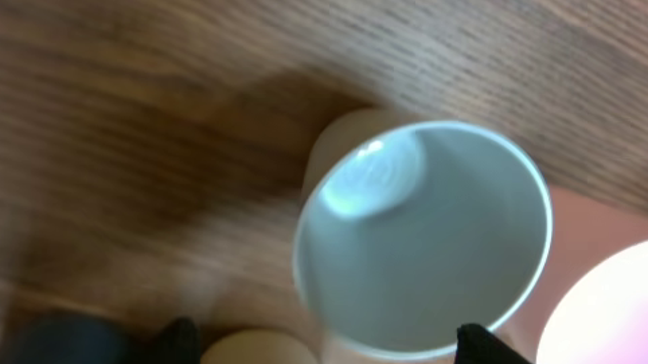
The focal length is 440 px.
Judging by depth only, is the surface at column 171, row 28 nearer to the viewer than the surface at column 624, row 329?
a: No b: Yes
a
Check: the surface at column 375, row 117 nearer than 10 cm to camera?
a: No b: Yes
a
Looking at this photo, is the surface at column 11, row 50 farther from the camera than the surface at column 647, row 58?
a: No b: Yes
a
